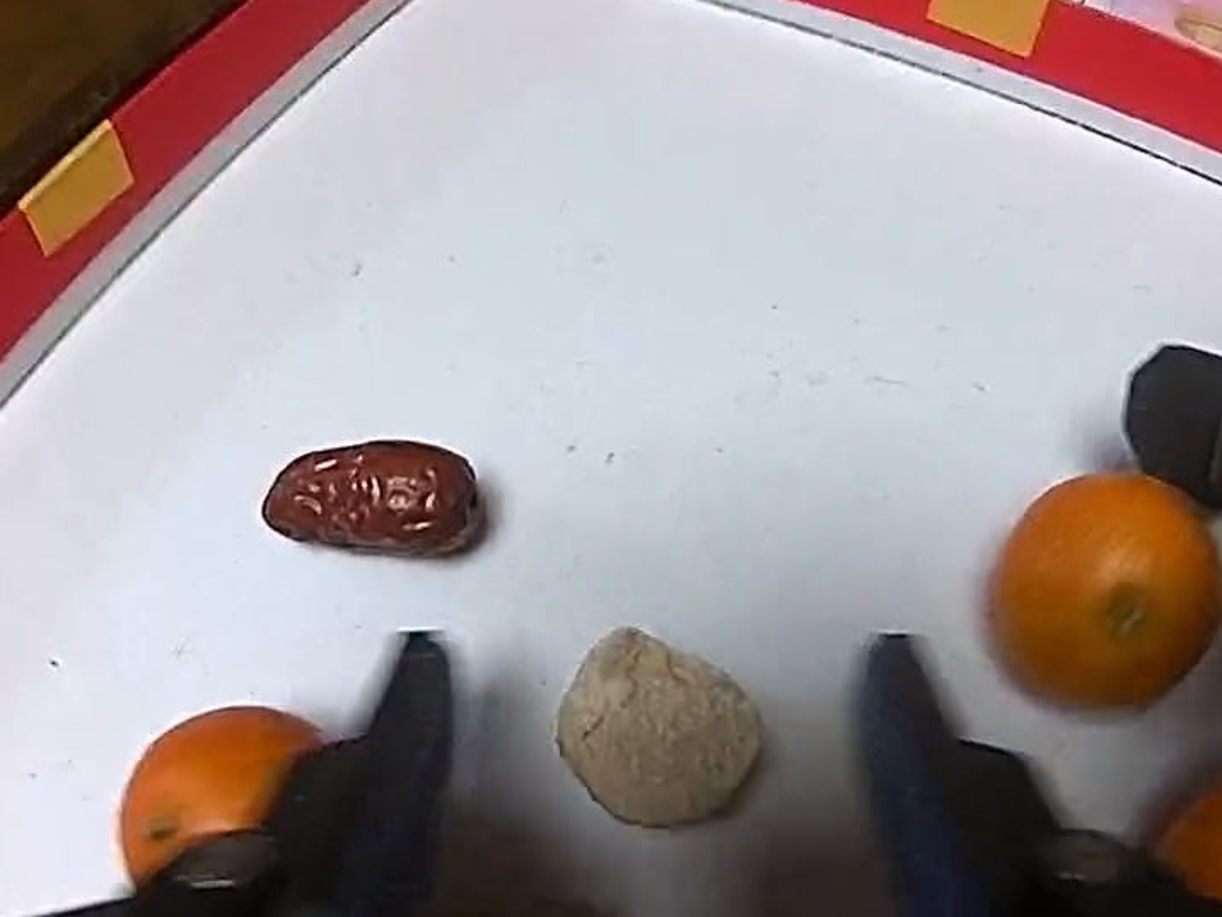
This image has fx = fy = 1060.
| true width of the date | 15 mm |
| width of the rough beige round fruit at (654, 728) | 25 mm |
